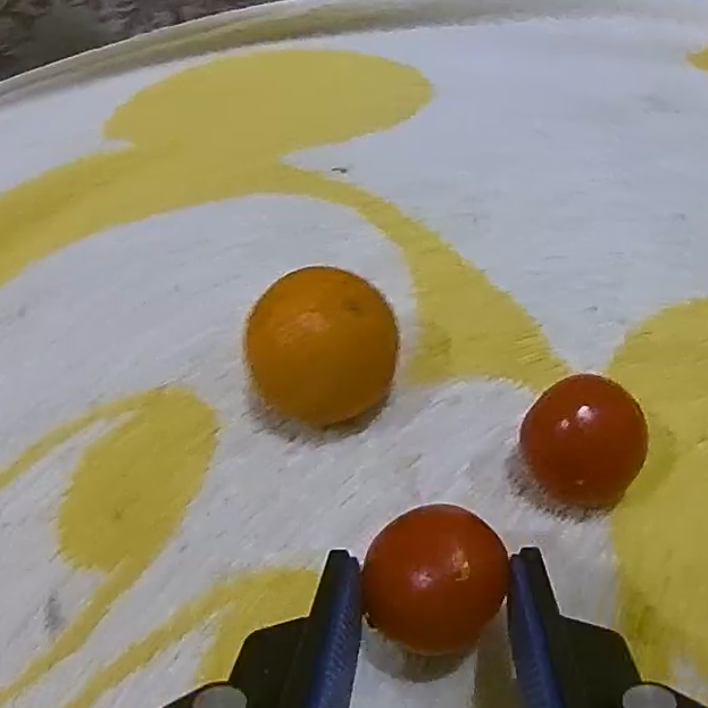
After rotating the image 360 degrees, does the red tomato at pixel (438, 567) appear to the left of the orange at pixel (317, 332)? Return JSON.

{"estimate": "no"}

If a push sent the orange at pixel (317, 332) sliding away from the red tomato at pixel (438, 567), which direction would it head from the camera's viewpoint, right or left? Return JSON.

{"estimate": "left"}

